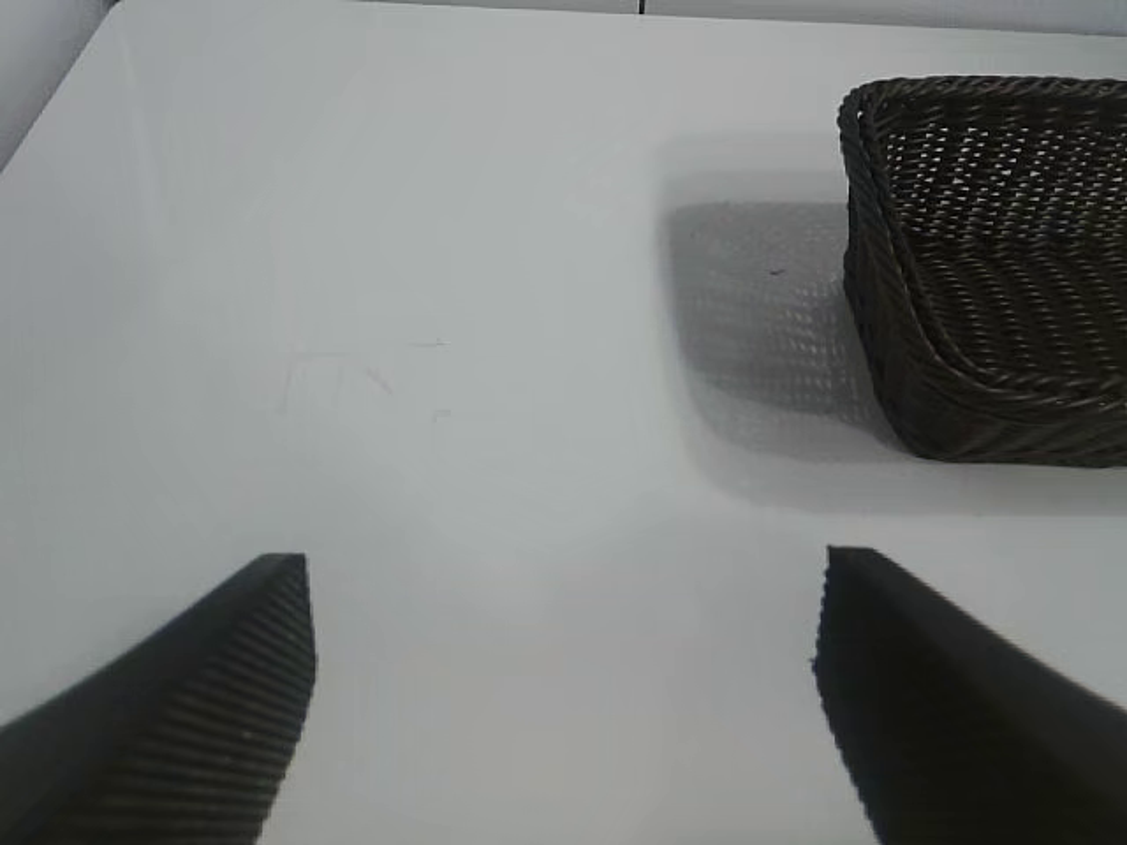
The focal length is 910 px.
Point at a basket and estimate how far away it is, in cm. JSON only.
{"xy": [988, 250], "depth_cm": 50.3}
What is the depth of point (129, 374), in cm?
43.2
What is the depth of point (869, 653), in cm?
10.9
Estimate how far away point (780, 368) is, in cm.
46.0
